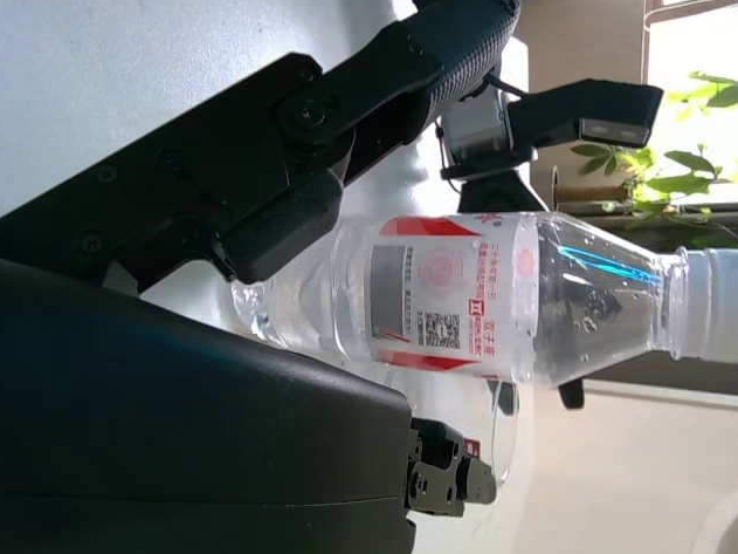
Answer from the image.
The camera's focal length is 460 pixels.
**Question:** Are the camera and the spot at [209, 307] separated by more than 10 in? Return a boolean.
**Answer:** False

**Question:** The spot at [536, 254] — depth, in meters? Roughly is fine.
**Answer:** It's about 0.13 m away.

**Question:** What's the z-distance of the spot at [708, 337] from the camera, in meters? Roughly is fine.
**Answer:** 0.12 m or so.

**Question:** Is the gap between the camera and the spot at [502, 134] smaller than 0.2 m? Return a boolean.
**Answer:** False

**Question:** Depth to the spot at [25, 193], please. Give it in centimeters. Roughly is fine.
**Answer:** It's 12 cm away.

